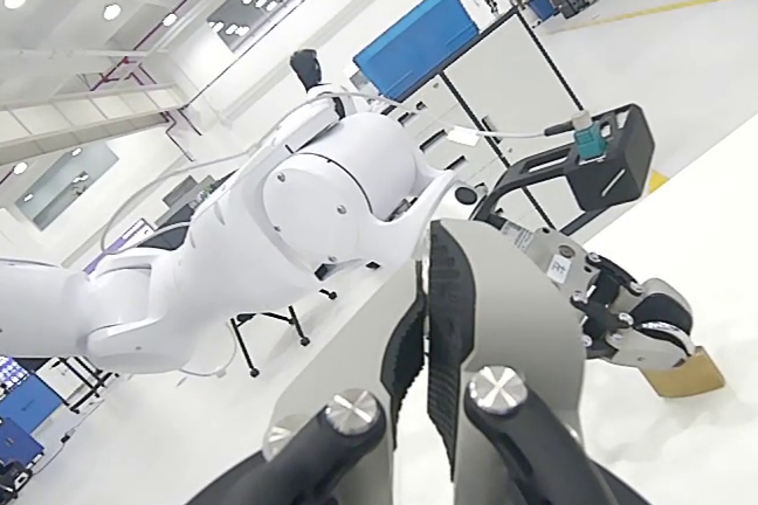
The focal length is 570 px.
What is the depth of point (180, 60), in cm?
554.7
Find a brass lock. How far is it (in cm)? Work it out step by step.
Position in the image: (684, 373)
Edges: (656, 393), (714, 364)
Size in the image = √((714 - 656)² + (393 - 364)²) = 65 px
Physical size ≈ 4.2 cm
Distance from the camera = focal length × physical size / size in the image = 570 × 4.2 / 65 = 36.8 cm
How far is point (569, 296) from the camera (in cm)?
34.8
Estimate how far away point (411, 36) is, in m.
2.046
